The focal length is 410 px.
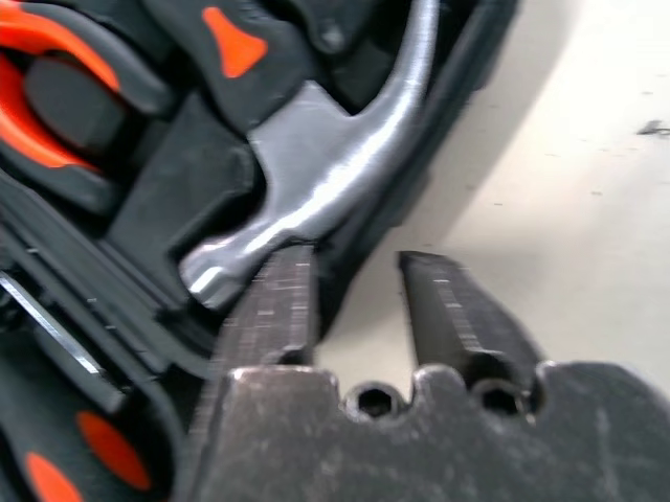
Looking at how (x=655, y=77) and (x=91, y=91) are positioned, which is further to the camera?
(x=91, y=91)

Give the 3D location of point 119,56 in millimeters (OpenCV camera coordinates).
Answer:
(-62, -57, 121)

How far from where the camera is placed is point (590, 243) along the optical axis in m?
0.101

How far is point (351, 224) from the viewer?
0.329 ft

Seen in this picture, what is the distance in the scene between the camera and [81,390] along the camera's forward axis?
13.6 centimetres

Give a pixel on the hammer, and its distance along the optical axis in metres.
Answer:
(335,167), 0.108 metres

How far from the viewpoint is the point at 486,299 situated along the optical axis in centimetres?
6.8

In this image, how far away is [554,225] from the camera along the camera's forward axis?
0.343 ft

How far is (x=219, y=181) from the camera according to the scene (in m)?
0.119

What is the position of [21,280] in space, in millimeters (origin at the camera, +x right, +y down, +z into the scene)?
(-104, 11, 138)

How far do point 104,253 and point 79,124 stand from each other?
0.169 feet

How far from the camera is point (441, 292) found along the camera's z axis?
0.070 metres

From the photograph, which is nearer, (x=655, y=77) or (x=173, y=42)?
(x=655, y=77)

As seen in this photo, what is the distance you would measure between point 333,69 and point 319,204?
1.59 inches

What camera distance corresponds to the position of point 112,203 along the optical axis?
0.114 meters

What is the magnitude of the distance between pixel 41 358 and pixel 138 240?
0.070 m

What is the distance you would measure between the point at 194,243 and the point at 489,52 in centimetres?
8.7
